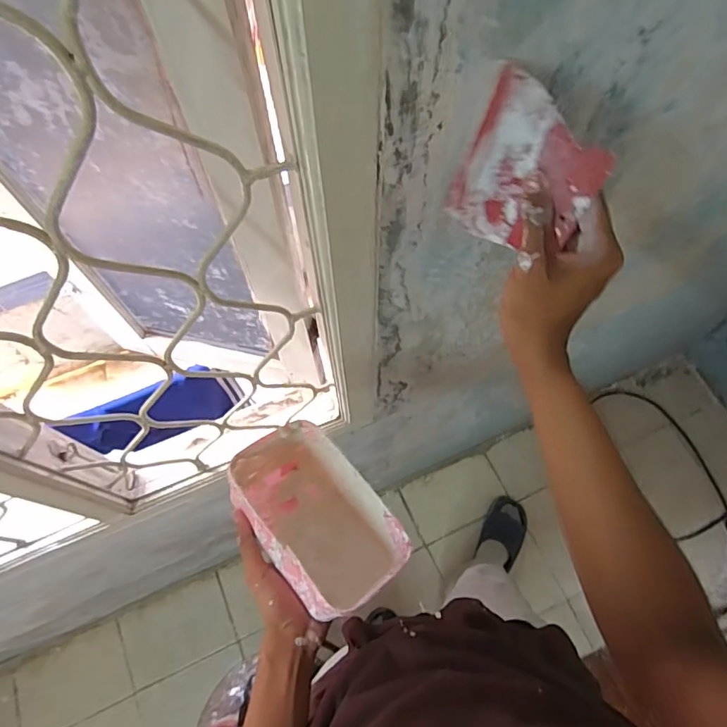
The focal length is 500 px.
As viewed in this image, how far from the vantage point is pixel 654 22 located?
37.9cm

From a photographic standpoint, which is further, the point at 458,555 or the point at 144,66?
the point at 458,555

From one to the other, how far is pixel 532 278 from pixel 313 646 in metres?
0.40

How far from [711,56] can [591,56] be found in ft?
0.50

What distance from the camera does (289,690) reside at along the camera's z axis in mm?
461

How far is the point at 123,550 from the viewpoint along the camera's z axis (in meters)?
1.02

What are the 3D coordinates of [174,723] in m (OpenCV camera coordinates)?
(-0.532, 1.011, 1.413)

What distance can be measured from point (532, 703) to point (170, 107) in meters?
0.56

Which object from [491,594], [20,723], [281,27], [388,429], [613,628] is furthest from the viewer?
[20,723]

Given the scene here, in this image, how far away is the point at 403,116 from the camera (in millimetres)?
352

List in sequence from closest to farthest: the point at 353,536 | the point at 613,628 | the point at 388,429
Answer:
the point at 613,628 < the point at 353,536 < the point at 388,429

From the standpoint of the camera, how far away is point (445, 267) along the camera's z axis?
0.57 meters

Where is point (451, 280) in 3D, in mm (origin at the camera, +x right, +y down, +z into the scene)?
(106, -101, 609)

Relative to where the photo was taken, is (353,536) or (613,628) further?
(353,536)

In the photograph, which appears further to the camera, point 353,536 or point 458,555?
point 458,555

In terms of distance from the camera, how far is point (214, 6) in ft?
1.06

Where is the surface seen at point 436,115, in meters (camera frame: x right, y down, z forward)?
(0.053, -0.181, 0.365)

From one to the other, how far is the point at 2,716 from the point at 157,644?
0.47 meters

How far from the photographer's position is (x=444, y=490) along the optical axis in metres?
1.62

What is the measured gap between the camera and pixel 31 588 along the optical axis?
99.3 centimetres

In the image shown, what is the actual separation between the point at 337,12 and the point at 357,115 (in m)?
0.07

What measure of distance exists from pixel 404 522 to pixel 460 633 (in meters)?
1.12

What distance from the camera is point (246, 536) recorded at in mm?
514
